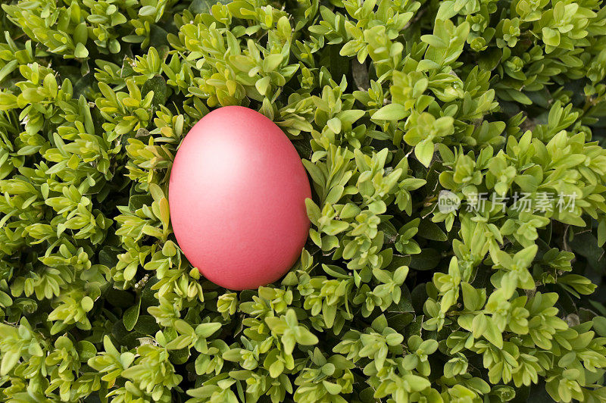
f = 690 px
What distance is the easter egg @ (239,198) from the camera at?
approx. 21 cm
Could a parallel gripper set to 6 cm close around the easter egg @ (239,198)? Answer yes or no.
yes
